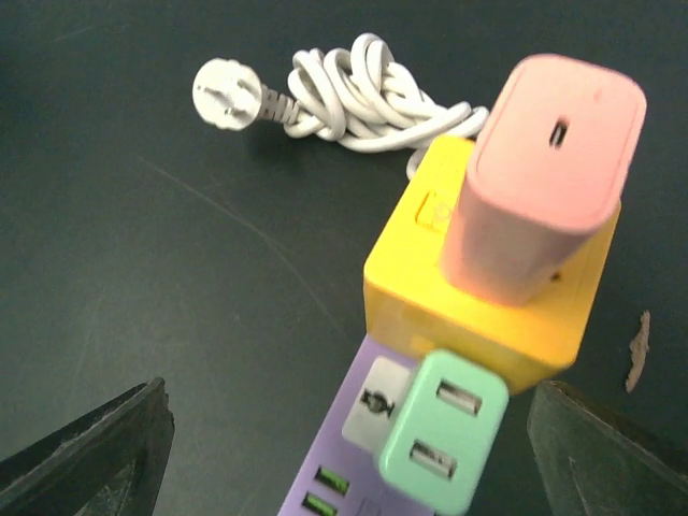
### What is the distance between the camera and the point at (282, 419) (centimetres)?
19 cm

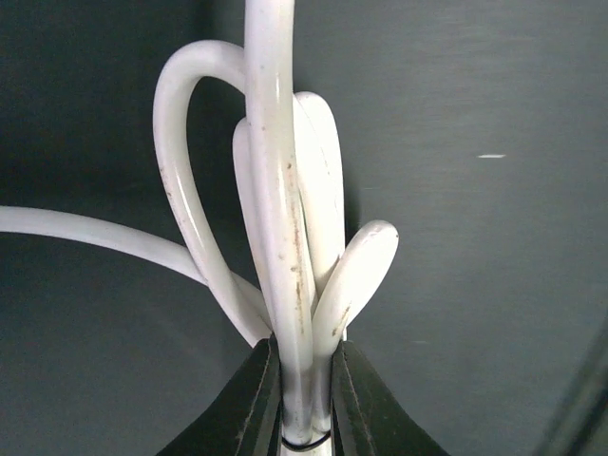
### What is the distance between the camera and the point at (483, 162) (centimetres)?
11 cm

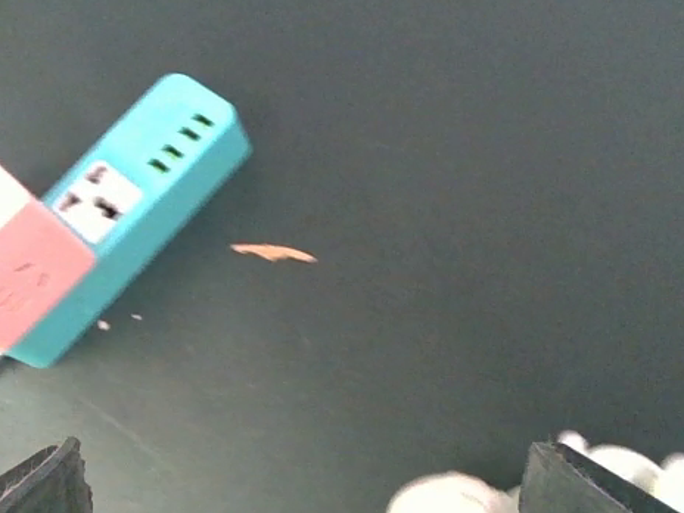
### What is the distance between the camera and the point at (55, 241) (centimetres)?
22 cm

